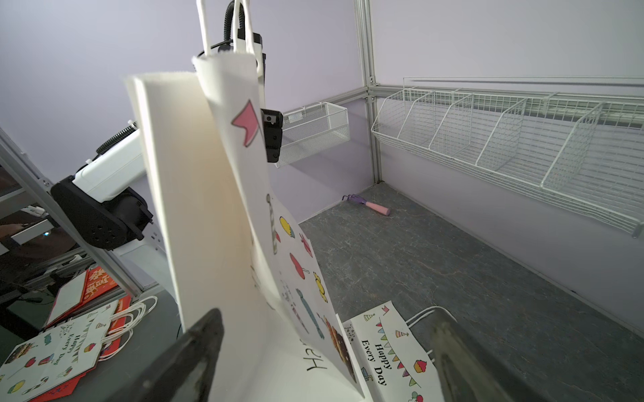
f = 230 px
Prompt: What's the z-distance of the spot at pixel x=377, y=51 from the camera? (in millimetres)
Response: 800 mm

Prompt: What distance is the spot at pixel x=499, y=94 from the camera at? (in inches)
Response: 19.5 in

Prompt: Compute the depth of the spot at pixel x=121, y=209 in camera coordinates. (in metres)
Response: 0.383 m

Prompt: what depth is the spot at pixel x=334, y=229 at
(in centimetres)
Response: 84.2 cm

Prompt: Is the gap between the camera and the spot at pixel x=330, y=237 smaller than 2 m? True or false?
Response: true

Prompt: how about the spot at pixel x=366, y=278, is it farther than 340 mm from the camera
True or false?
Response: true

